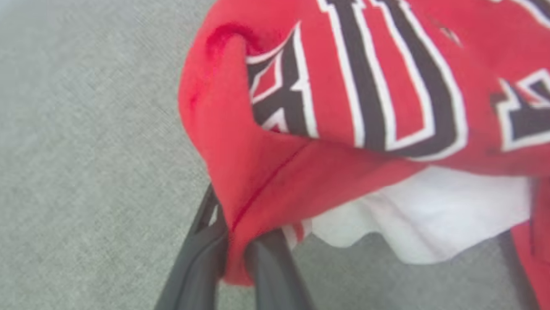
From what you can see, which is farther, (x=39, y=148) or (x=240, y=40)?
(x=39, y=148)

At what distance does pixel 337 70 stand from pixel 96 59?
0.586 ft

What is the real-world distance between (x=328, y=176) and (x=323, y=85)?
0.024 meters

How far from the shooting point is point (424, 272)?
0.139 metres

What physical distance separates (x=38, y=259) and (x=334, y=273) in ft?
0.517

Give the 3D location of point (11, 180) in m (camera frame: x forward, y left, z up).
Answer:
(0.169, 0.162, -0.016)

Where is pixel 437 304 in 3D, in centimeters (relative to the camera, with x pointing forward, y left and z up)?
(13.7, -7.2, -6.7)

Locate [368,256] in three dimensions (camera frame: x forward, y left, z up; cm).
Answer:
(14.1, -4.2, -4.7)

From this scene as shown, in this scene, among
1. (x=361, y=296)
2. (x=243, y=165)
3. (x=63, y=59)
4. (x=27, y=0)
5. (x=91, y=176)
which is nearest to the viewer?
(x=243, y=165)

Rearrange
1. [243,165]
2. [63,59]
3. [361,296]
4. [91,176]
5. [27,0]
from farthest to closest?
[27,0] → [63,59] → [91,176] → [361,296] → [243,165]

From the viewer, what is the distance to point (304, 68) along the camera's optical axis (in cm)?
7.9

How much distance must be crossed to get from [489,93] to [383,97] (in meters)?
0.026

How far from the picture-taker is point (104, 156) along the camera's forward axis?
0.545 ft

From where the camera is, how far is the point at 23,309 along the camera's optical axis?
0.475ft

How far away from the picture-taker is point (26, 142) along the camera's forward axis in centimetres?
17.7

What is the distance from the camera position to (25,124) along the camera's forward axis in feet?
0.594

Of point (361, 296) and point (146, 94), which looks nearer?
point (361, 296)

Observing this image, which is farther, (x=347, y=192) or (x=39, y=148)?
(x=39, y=148)

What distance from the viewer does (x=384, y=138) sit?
76 mm

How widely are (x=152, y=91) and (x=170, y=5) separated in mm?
64

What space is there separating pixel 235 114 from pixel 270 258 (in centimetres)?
3.7

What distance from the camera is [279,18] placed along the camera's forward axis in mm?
91

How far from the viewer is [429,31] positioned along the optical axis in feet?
0.281
